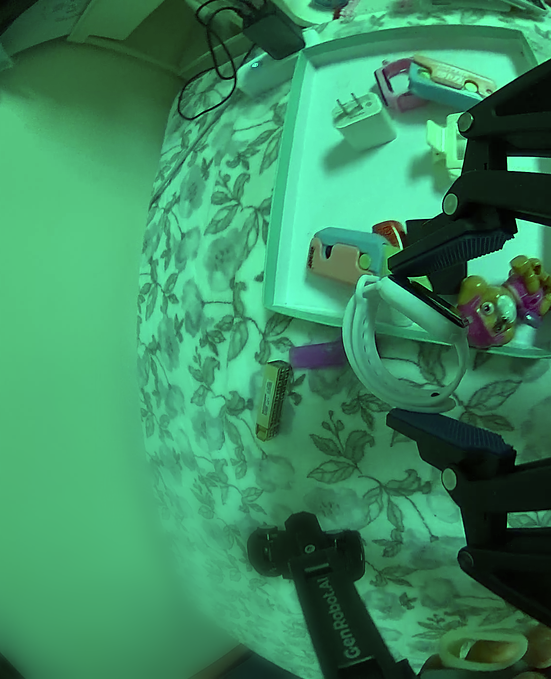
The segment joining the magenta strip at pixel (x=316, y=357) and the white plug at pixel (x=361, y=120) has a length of 198 mm.
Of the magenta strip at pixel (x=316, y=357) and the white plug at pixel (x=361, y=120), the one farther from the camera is the magenta strip.
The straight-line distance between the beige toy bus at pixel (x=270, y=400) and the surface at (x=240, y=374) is 58 mm.
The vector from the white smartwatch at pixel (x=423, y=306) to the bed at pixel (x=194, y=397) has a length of 339 mm.
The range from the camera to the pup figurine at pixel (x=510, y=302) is 129 mm.
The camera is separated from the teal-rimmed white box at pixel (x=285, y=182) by 241 mm.
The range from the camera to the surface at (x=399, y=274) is 105 mm.
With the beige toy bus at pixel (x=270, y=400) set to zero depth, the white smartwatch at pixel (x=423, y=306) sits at -176 mm.
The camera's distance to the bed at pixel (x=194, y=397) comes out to 379 mm.
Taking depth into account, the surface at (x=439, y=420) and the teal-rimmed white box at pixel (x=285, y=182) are 233 mm apart.
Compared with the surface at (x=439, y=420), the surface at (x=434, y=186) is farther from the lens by 86 mm.
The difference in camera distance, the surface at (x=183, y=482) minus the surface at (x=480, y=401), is 262 mm.
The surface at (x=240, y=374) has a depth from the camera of 315 mm.
